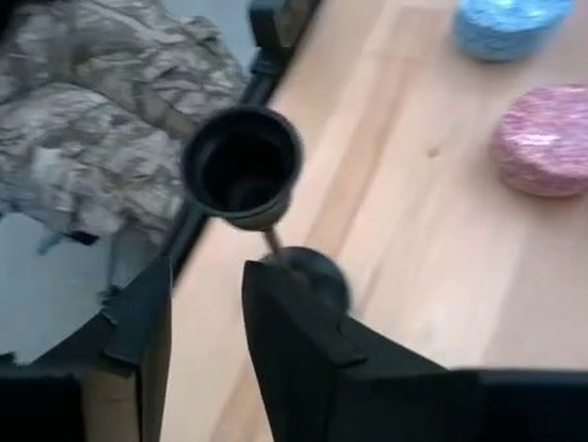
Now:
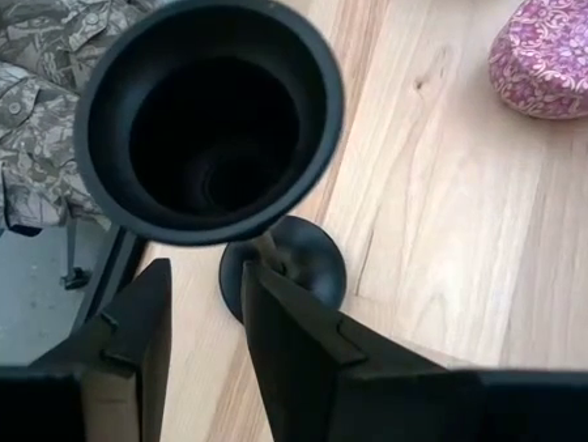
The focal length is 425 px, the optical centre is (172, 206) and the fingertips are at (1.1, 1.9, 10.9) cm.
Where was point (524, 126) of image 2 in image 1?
[516, 198]
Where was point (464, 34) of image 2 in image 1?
[476, 116]
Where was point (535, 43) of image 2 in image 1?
[521, 133]
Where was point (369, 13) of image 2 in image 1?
[395, 91]
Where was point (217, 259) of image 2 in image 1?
[242, 279]
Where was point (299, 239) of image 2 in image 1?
[316, 269]
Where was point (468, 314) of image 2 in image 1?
[452, 348]
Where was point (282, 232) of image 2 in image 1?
[301, 259]
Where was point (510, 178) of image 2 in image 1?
[501, 239]
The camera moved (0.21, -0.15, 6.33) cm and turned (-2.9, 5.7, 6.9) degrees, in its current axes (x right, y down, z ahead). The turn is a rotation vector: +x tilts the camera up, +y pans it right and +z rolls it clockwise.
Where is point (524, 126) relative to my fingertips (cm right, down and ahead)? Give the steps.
Match in image 1: (516, 198)
Lens distortion: small
Corrected for the turn = (516, 198) rotated by (2.9, -5.7, -6.9) degrees = (448, 142)
Parallax in x = 448 - 524 = -76 px
Pixels from centre = 448 - 172 = 276 px
Depth = (focal length × move right - pixels from centre × move ahead) / parallax = (425 × 0.21 - 276 × 6.33) / (-76) = (89.25 - 1747.08) / (-76) = -1657.83 / (-76) = 21.8 cm
Right of the camera ≈ 18.3 cm
Down from the camera ≈ -4.2 cm
From the fingertips = (right, down, depth) - fingertips = (18.3, -4.2, 21.8) - (1.1, 1.9, 10.9) = (17.2, -6.1, 10.9) cm
Between the fingers? no
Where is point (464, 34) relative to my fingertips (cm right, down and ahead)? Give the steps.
Match in image 1: (476, 116)
Lens distortion: small
Corrected for the turn = (476, 116) rotated by (2.9, -5.7, -6.9) degrees = (407, 68)
Parallax in x = 407 - 464 = -57 px
Pixels from centre = 407 - 172 = 235 px
Depth = (focal length × move right - pixels from centre × move ahead) / parallax = (425 × 0.21 - 235 × 6.33) / (-57) = (89.25 - 1487.55) / (-57) = -1398.3 / (-57) = 24.5 cm
Right of the camera ≈ 17.0 cm
Down from the camera ≈ -10.1 cm
From the fingertips = (right, down, depth) - fingertips = (17.0, -10.1, 24.5) - (1.1, 1.9, 10.9) = (15.9, -12.0, 13.6) cm
Between the fingers? no
